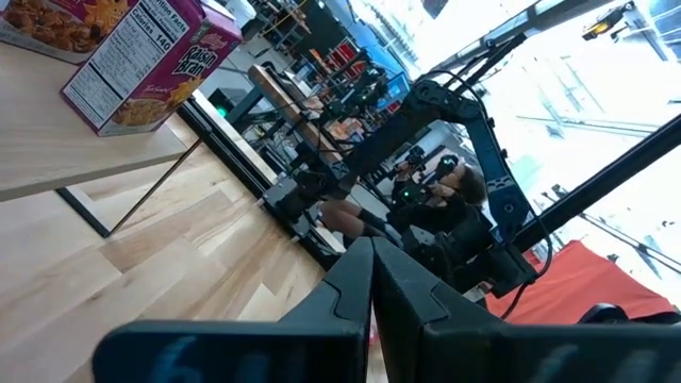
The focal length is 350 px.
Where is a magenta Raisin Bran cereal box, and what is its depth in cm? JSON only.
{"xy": [171, 42], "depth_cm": 23.5}
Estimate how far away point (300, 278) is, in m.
0.658
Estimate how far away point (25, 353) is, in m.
0.263
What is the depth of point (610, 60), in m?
3.430
